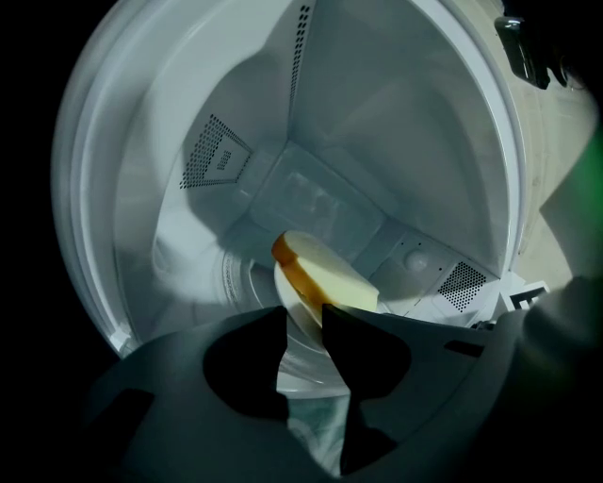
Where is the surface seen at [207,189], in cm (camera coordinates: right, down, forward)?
(-9.5, -5.0, 12.3)

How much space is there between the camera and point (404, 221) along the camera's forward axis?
249 millimetres

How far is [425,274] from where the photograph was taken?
182 millimetres

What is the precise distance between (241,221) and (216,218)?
8.5 centimetres

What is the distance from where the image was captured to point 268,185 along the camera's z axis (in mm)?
257

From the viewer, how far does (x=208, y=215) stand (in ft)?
0.439

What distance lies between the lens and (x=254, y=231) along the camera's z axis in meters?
0.239

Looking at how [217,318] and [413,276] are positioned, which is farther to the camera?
[413,276]

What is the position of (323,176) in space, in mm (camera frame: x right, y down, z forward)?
(41, -123, 266)

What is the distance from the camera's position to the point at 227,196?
18.1 cm

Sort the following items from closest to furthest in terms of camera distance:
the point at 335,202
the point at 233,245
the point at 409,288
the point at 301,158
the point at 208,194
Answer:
the point at 208,194 → the point at 233,245 → the point at 409,288 → the point at 301,158 → the point at 335,202

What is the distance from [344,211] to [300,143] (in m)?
0.164

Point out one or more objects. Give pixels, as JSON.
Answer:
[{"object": "turntable ring", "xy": [231, 274]}, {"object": "white plate", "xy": [300, 357]}, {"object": "microwave", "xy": [377, 123]}]

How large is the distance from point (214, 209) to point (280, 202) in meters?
0.148

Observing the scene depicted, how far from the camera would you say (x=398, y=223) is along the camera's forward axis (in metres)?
0.275

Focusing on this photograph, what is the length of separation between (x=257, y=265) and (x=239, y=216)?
11.0 centimetres

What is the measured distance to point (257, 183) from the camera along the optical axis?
24.0 centimetres

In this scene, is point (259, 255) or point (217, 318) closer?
point (217, 318)
